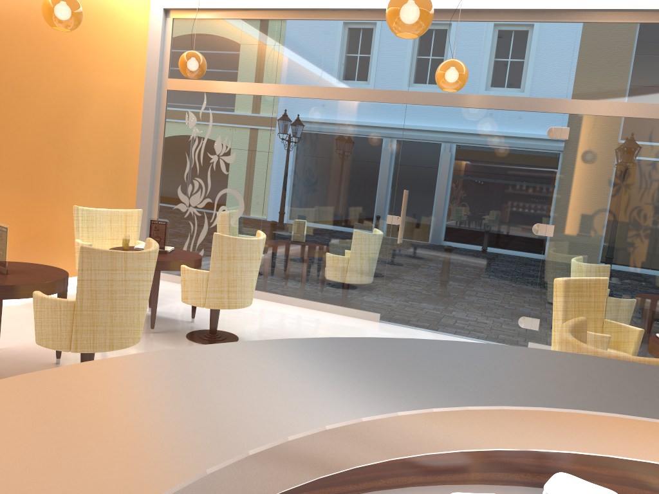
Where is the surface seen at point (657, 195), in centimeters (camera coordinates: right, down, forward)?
(320, -50, 557)

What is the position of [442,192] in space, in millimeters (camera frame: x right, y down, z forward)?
(1243, -605, 6280)

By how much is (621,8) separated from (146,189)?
5820 mm

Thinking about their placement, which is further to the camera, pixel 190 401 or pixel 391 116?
pixel 391 116

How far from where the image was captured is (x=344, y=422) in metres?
1.05

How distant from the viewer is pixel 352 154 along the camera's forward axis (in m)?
6.61

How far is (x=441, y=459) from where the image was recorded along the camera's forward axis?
1.41 m

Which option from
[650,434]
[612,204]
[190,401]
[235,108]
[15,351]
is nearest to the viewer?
[190,401]

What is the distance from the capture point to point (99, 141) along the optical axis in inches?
269

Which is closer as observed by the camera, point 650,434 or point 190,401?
point 190,401

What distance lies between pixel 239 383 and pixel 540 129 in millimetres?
5472

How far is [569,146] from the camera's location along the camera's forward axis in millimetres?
5807

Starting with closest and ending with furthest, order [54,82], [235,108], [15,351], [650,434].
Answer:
[650,434] → [15,351] → [54,82] → [235,108]

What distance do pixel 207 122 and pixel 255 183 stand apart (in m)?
1.03

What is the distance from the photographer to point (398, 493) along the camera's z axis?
4.46ft

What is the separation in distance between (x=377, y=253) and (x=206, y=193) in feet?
7.78

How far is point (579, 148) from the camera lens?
5774 mm

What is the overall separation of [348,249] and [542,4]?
3271 millimetres

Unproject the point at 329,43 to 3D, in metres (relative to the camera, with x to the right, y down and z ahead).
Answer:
(0.00, -2.36, 6.61)

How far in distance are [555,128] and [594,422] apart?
5.15m

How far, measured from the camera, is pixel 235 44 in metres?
7.04

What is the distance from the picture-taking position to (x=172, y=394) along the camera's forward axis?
1091 mm
